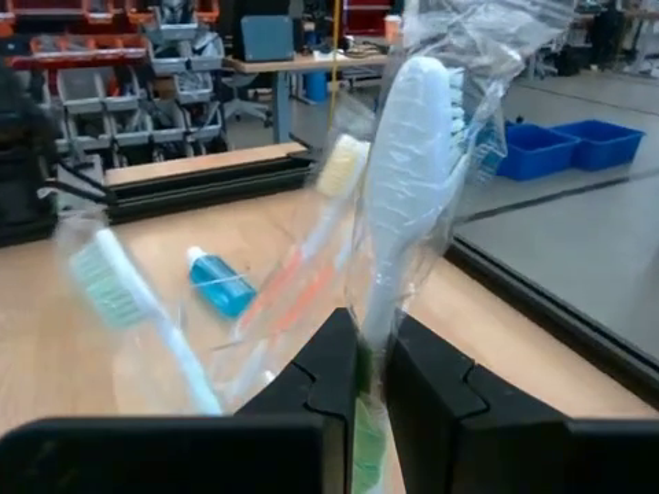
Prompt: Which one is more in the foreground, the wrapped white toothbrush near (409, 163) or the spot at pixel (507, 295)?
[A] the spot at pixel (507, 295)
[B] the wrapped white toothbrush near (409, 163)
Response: [B] the wrapped white toothbrush near (409, 163)

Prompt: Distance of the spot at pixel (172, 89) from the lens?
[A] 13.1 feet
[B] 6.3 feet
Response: [B] 6.3 feet

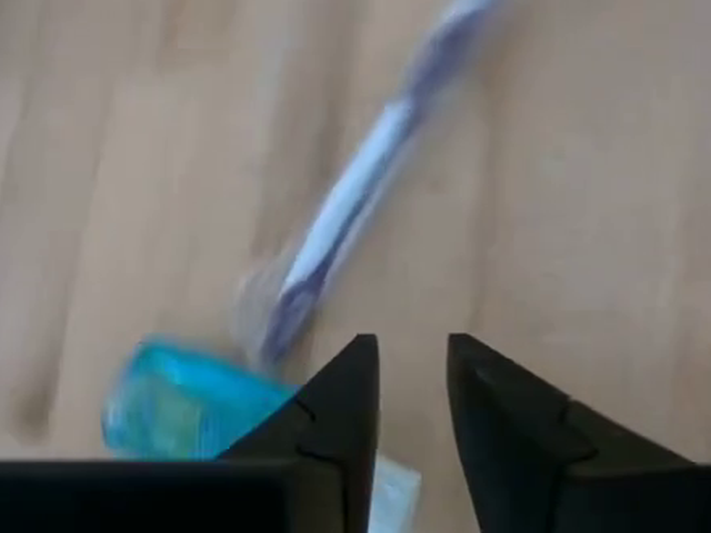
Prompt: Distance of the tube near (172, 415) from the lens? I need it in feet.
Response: 0.5 feet

